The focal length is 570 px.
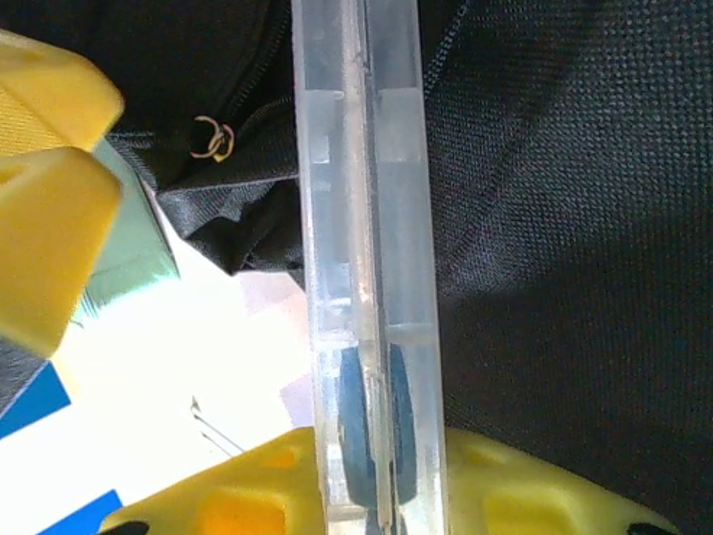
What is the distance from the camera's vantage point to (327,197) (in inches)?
3.03

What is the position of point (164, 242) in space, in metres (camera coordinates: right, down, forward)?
(-0.181, -0.024, 0.540)

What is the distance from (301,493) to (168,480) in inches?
31.52

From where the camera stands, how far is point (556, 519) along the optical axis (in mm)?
71

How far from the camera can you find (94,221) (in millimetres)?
118

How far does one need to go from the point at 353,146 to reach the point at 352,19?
0.018 meters

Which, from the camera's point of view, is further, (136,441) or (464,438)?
(136,441)

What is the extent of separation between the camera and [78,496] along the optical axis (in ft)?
2.365

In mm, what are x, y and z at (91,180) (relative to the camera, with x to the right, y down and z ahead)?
(-53, -18, 116)

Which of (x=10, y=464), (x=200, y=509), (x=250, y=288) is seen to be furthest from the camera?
(x=10, y=464)

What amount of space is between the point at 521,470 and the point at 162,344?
0.753 m

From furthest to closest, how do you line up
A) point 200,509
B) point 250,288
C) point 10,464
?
point 10,464 → point 250,288 → point 200,509

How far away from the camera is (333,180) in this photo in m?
0.077

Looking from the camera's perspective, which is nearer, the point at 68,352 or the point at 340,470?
the point at 340,470

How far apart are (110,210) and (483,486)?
92 millimetres

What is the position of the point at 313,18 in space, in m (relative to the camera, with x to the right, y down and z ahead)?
(-0.006, -0.035, 0.078)

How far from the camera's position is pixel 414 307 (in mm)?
75

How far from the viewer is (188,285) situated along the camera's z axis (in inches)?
21.55

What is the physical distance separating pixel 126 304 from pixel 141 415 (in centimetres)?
28.8

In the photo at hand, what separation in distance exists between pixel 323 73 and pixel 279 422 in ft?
1.452

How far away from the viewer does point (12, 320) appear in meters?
0.109

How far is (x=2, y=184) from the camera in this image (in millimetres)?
108

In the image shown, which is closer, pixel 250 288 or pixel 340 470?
pixel 340 470
